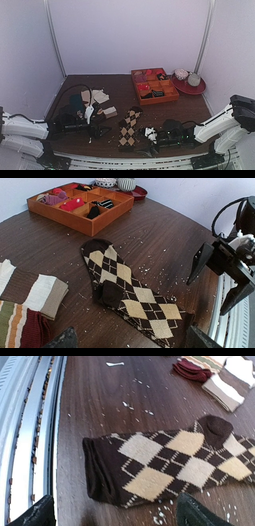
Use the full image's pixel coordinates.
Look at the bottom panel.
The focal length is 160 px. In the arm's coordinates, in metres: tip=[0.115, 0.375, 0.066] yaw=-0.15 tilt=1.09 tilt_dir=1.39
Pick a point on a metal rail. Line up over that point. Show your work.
Metal rail: at (18, 424)
Where the gripper would land: (113, 513)
Offset right in the image ≈ -0.131 m
Offset up in the image ≈ 0.103 m
Image right, in the arm's axes = (cos(yaw), sin(yaw)) = (cos(-0.15), sin(-0.15)) = (0.989, -0.149)
Image up, in the arm's axes = (-sin(yaw), cos(yaw)) = (0.149, 0.989)
Move = offset right · image right + offset up · image up = -0.131 · (0.989, -0.149) + 0.103 · (0.149, 0.989) = (-0.114, 0.121) m
Target = tip + move = (0.115, 0.375) + (-0.114, 0.121) = (0.001, 0.496) m
Length of the move = √((-0.114)² + 0.121²) = 0.166 m
Lined up before moving (within 0.02 m)? 0.166 ≥ 0.02, so no
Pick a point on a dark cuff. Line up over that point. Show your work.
Dark cuff: at (102, 470)
Where the gripper would land: (113, 513)
Offset right in the image ≈ -0.012 m
Offset up in the image ≈ 0.043 m
Image right, in the arm's axes = (cos(yaw), sin(yaw)) = (cos(-0.15), sin(-0.15)) = (0.989, -0.149)
Image up, in the arm's axes = (-sin(yaw), cos(yaw)) = (0.149, 0.989)
Move = offset right · image right + offset up · image up = -0.012 · (0.989, -0.149) + 0.043 · (0.149, 0.989) = (-0.005, 0.044) m
Target = tip + move = (0.115, 0.375) + (-0.005, 0.044) = (0.110, 0.419) m
Length of the move = √((-0.005)² + 0.044²) = 0.044 m
Lined up before moving (within 0.02 m)? 0.044 ≥ 0.02, so no
